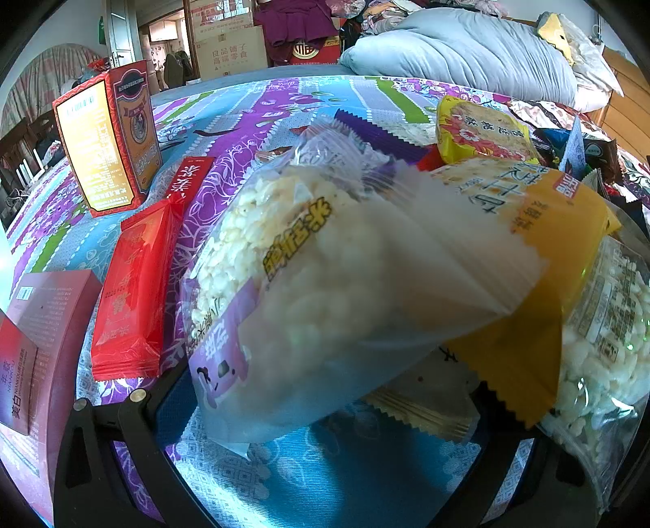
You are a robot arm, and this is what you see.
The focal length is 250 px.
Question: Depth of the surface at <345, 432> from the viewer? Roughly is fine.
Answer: 8 cm

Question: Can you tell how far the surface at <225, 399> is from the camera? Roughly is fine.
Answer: 7 cm

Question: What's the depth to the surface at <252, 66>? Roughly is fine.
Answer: 106 cm

